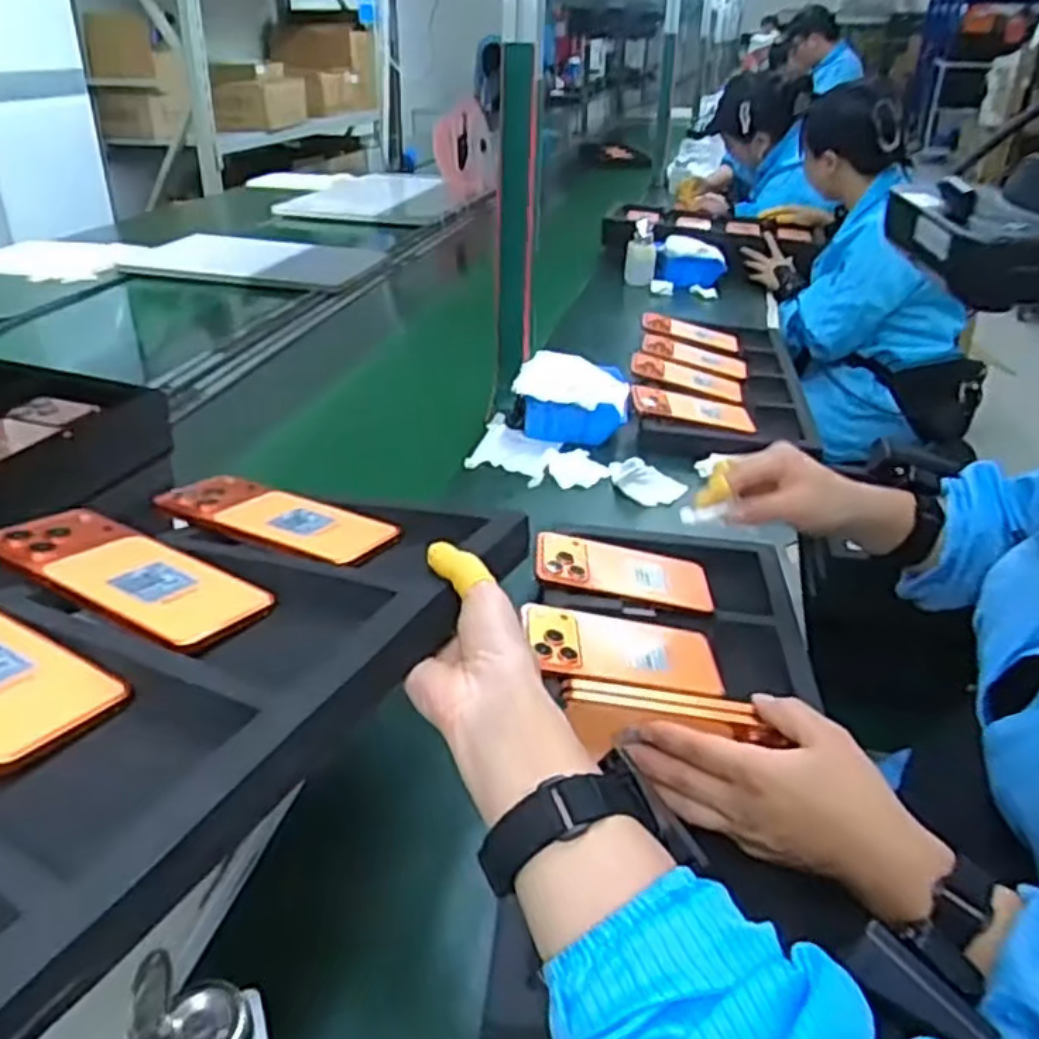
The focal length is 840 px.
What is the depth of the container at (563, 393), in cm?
101.5
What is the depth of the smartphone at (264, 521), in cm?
57.9
